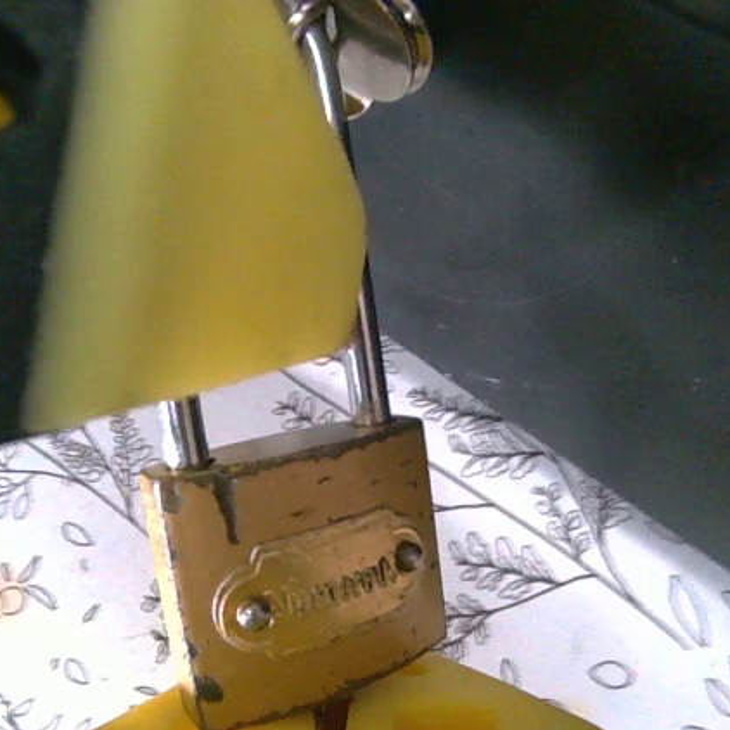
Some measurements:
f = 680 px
Lining up with the padlock seen at <294, 580> — what's the left/right and up/down move for the gripper (centimetres)? Answer in JSON. Positive means left and down.
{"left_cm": 0.4, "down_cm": -3.0}
